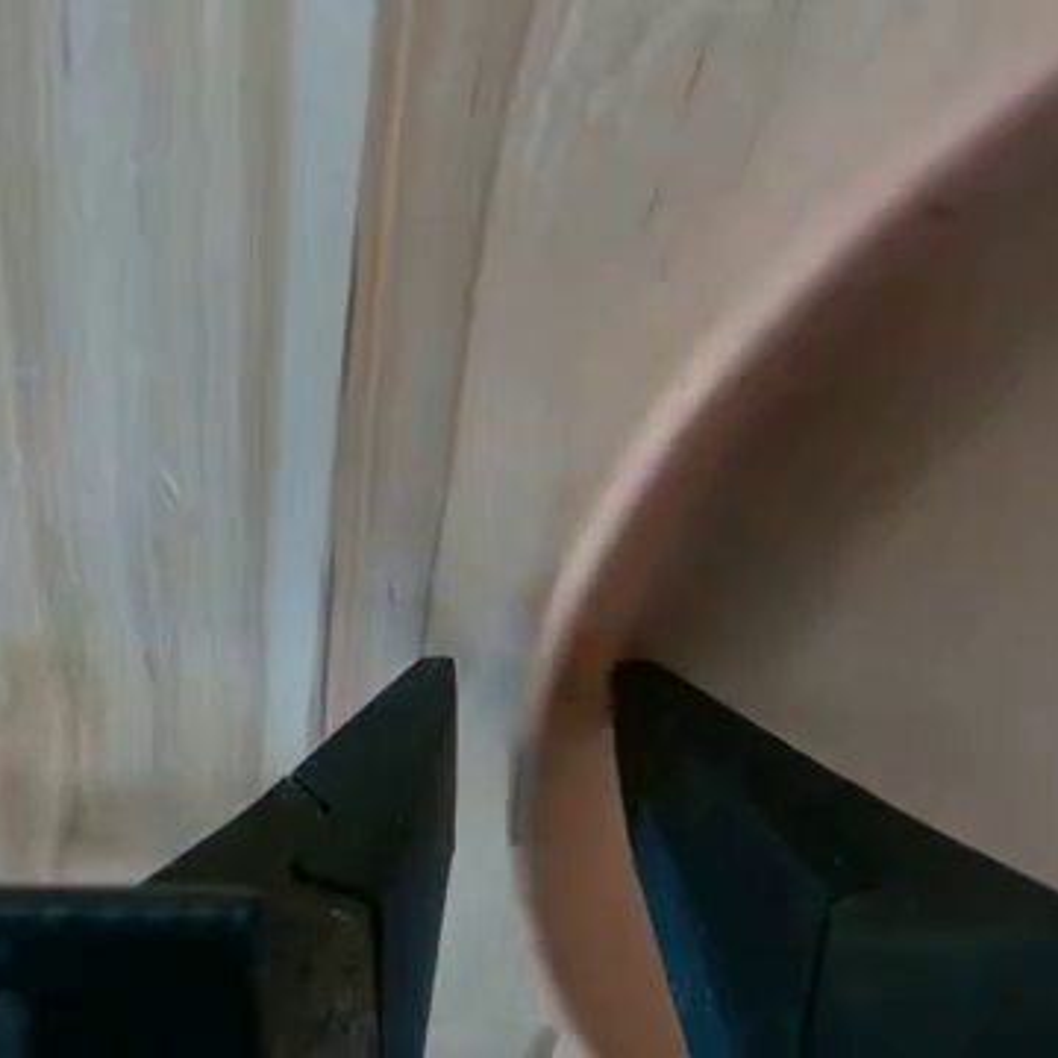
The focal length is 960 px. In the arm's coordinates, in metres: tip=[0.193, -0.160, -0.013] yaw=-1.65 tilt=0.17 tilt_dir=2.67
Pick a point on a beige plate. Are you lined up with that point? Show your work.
Beige plate: pixel (997, 518)
Going straight down, the gripper lands at: (552, 678)
Gap right in the picture ≈ 0.048 m
Gap up in the picture ≈ 0.021 m
Picture right, in the arm's axes = (cos(yaw), sin(yaw)) = (cos(-1.65), sin(-1.65)) = (-0.079, -0.997)
Picture up, in the arm's axes = (-sin(yaw), cos(yaw)) = (0.997, -0.079)
Move = gap right × picture right + gap up × picture up = 0.048 × (-0.079, -0.997) + 0.021 × (0.997, -0.079) = (0.017, -0.050) m
Target = tip + move = (0.193, -0.160) + (0.017, -0.050) = (0.210, -0.210) m
Distance to move = √(0.017² + (-0.050)²) = 0.053 m
Lined up (within 0.02 m)? 0.053 ≥ 0.02, so no
